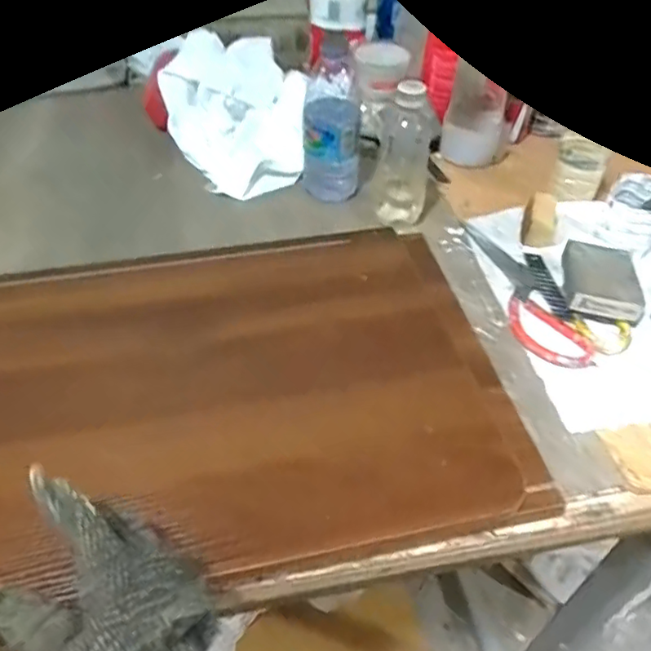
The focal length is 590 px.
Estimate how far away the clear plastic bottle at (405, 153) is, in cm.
67.6
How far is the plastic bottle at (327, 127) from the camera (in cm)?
72.6
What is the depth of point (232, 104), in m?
0.80
